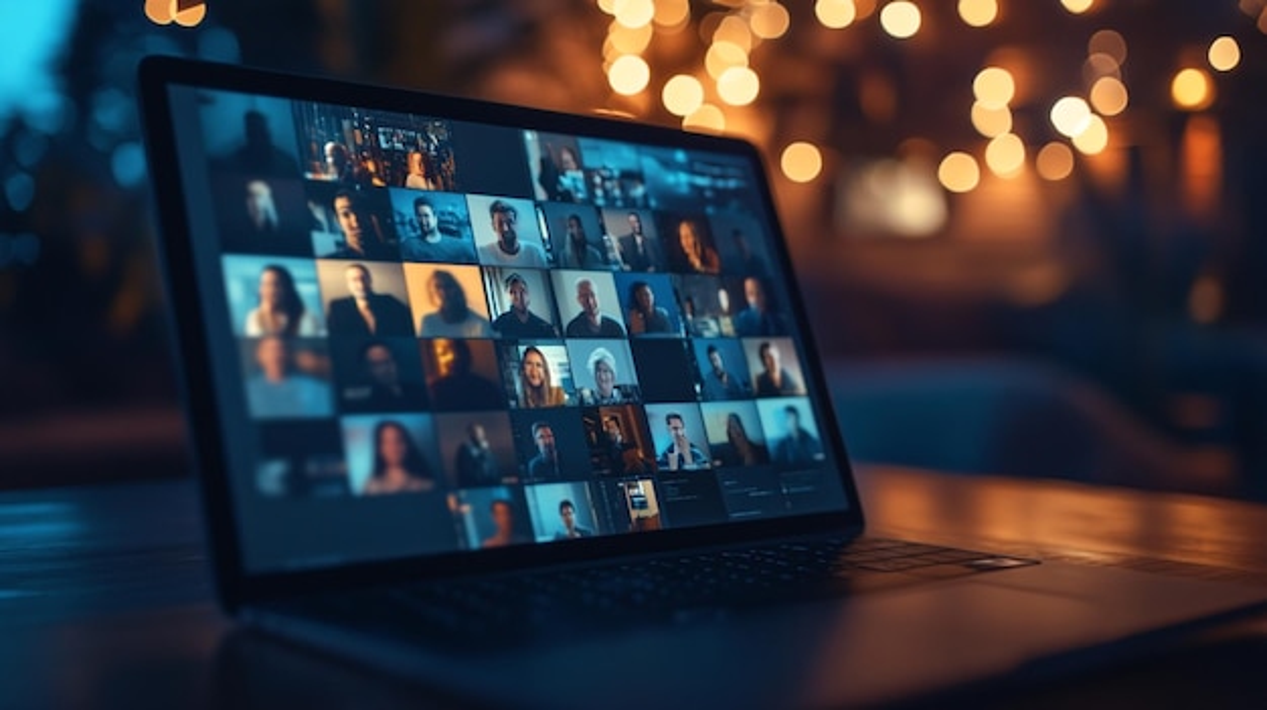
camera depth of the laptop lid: 0.845 meters
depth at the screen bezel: 0.756 meters
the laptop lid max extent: 0.295 meters
